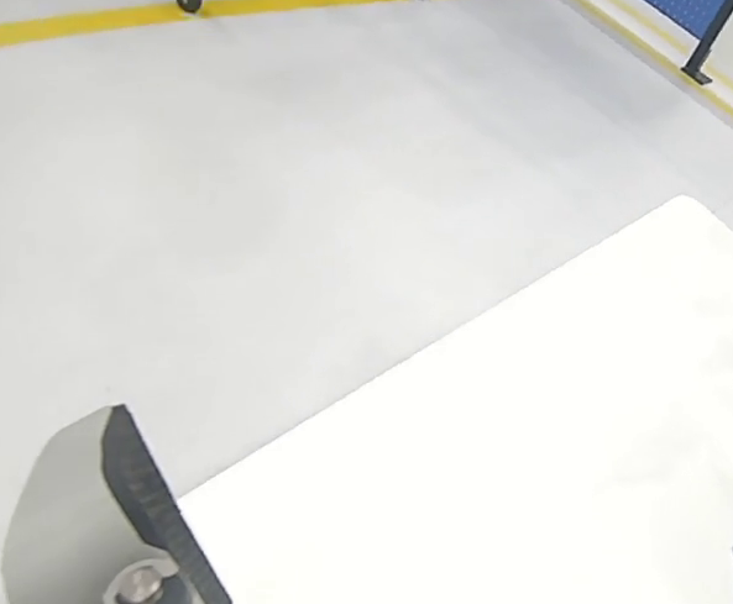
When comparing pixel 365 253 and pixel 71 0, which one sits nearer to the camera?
pixel 365 253

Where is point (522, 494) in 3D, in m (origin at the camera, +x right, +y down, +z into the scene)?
(0.104, 0.129, 0.381)

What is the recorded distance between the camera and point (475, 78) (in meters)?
2.216

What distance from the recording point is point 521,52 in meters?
2.481

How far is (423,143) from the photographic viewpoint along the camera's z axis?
1848 millimetres

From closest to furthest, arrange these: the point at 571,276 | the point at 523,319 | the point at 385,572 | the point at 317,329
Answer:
1. the point at 385,572
2. the point at 523,319
3. the point at 571,276
4. the point at 317,329

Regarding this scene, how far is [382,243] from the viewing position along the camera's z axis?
1497mm

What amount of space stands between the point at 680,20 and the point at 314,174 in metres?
2.335

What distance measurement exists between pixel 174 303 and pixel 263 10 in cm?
128.1

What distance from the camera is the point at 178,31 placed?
1.913m

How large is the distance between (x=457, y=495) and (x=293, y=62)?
1.808 metres

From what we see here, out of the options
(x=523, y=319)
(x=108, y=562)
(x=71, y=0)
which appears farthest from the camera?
(x=71, y=0)

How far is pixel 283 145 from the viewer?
1.668 meters

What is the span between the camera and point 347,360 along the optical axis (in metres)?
1.234

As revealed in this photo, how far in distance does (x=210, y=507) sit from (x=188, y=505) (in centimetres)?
1.1

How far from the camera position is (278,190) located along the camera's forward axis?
1.540 m

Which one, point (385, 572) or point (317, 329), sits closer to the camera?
point (385, 572)

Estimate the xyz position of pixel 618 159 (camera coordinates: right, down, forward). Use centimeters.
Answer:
(89.0, -51.4, 210.9)

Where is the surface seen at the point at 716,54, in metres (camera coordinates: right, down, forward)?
(1.664, -1.207, 2.819)

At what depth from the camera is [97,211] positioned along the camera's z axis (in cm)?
135.5

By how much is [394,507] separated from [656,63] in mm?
3126

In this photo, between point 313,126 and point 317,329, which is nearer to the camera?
point 317,329

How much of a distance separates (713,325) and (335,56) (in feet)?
5.683
